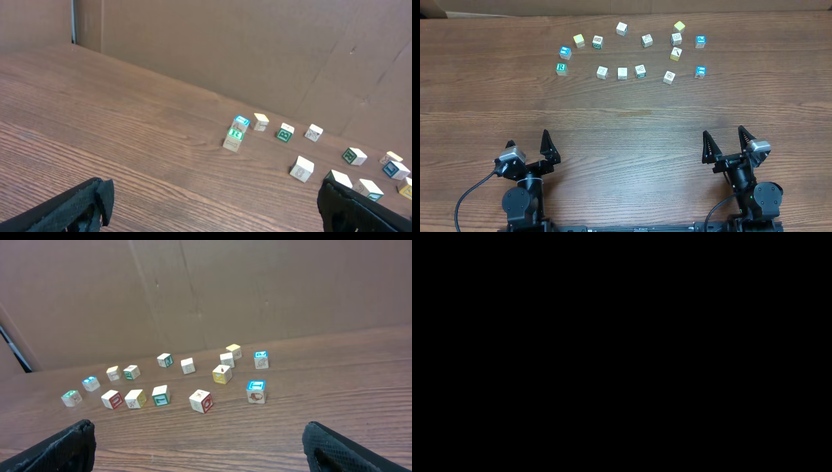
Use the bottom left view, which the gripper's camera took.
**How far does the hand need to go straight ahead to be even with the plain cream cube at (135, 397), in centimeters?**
Looks like 29.3 cm.

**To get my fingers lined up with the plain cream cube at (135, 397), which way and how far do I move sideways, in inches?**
For the plain cream cube at (135, 397): 5.9 in left.

